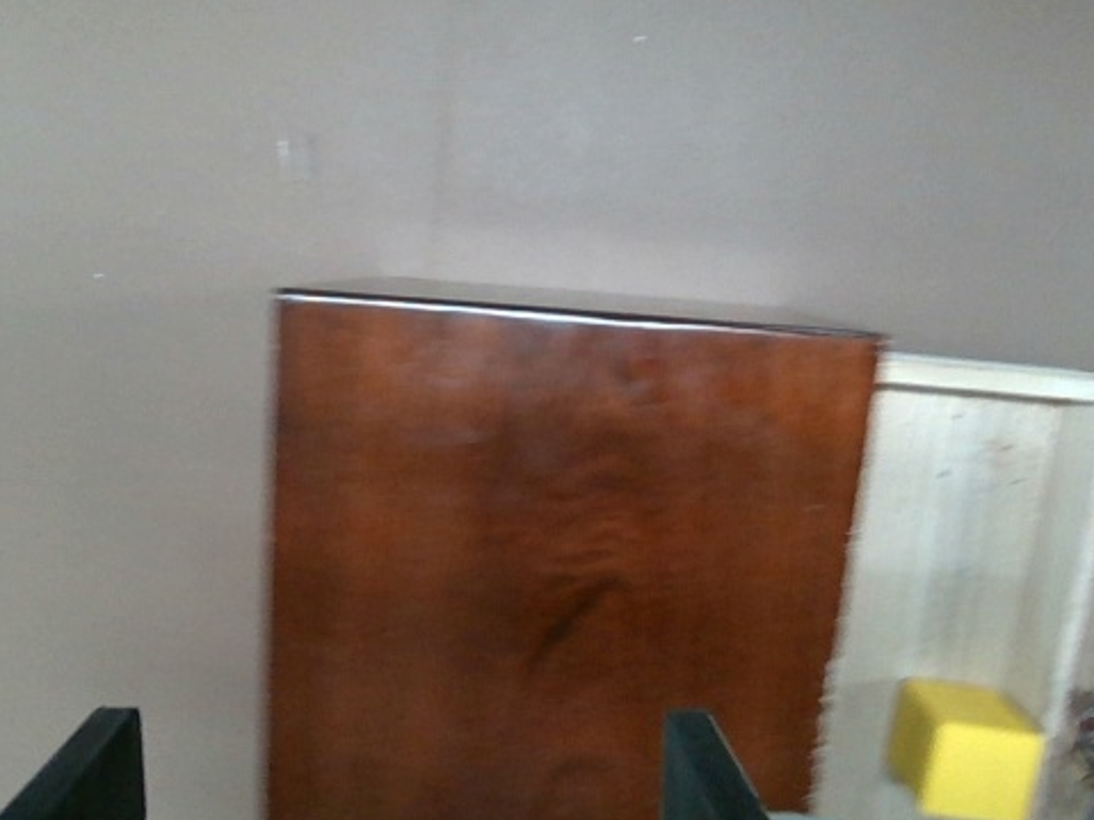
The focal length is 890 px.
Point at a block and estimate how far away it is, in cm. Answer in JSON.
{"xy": [969, 752], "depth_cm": 42.3}
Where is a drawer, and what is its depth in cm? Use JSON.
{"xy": [964, 537], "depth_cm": 47.8}
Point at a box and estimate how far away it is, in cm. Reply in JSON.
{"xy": [565, 537], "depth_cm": 38.9}
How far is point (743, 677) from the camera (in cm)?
38.8
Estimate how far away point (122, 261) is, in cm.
61.2
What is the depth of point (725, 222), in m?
0.56
